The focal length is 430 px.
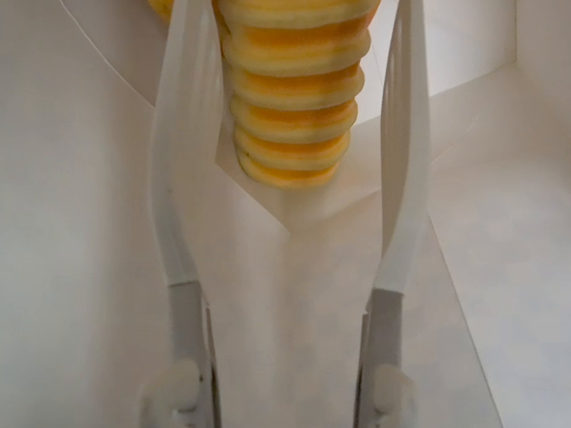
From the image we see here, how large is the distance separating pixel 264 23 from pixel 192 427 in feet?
0.43

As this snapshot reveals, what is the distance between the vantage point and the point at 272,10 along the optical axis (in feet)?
0.52

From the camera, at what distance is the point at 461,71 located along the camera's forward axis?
25.0cm

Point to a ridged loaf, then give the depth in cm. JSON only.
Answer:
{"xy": [294, 63], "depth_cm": 16.9}

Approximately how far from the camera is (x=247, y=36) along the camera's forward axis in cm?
16.5

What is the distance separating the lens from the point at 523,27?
0.23m

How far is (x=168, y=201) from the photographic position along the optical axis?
102 millimetres

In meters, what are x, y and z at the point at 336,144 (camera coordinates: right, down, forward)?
(0.023, -0.029, 0.202)

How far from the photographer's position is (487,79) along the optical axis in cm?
24.7

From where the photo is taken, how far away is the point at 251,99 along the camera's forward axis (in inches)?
7.15

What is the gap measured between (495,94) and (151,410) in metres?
0.24

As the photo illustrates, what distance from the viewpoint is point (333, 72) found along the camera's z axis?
0.18 metres

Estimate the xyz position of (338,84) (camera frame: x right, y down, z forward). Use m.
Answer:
(0.021, -0.048, 0.180)
